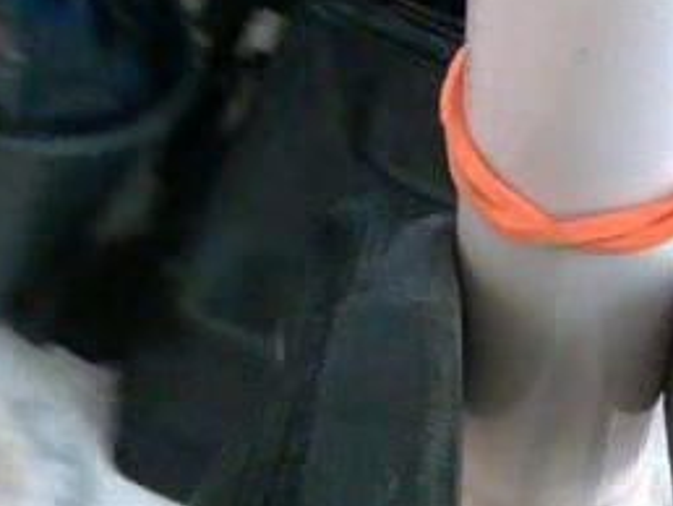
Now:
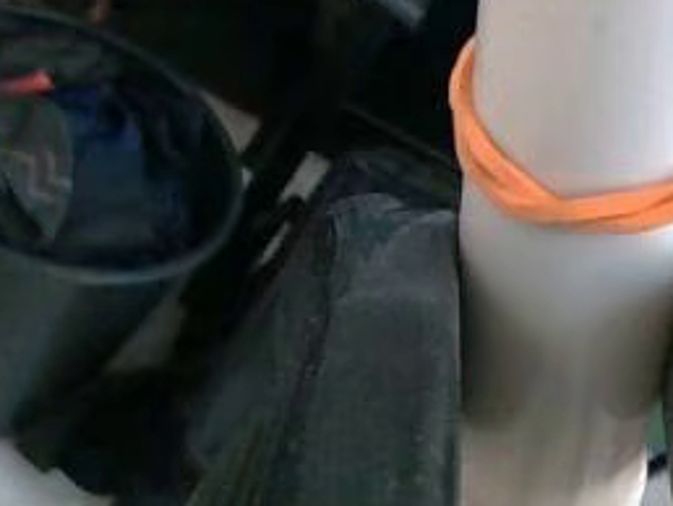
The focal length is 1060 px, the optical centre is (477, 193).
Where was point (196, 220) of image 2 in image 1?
[155, 80]
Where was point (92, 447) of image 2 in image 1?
[87, 318]
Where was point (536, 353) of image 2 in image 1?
on the gripper
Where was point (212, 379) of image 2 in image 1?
[195, 237]
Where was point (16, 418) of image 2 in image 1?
[5, 298]
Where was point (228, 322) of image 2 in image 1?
[203, 181]
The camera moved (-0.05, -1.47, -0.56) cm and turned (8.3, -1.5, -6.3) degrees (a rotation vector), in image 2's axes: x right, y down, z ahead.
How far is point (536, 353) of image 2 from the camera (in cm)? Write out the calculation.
Match in image 1: it moves with the camera, so can't triangulate
Depth ≈ 8.7 cm
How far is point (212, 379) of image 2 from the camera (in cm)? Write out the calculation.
Match in image 1: (195, 237)
Lens distortion: small
With the camera's turn undone = (195, 237) rotated by (-8.3, 1.5, 6.3) degrees = (209, 361)
Parallax in y = 361 − 379 = -18 px
Pixels from centre = 361 − 193 = 168 px
Depth = (focal length × move down − pixels from centre × move ahead) / parallax = (1060 × (-1.47) − 168 × (-0.56)) / (-18) = (-1558.2 − (-94.08)) / (-18) = -1464.12 / (-18) = 81.3 cm
